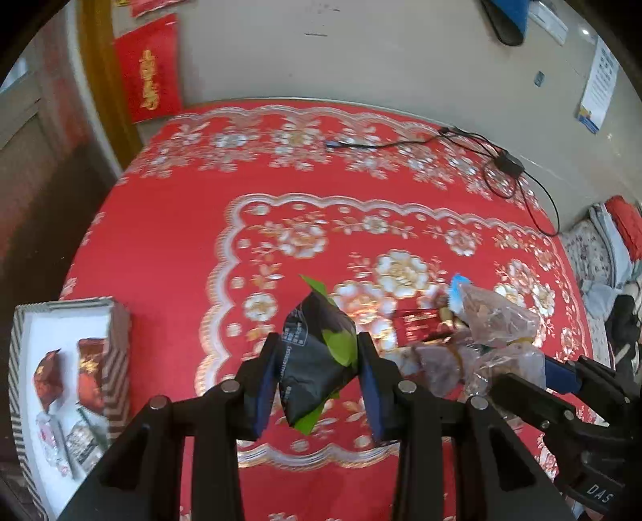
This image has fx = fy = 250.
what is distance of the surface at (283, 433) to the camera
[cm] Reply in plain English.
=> 16.0 centimeters.
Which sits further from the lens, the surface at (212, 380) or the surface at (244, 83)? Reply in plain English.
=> The surface at (244, 83) is the more distant one.
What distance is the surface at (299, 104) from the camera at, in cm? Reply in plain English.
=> Maybe 40.3 centimeters.
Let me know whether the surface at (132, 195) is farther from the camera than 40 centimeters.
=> No
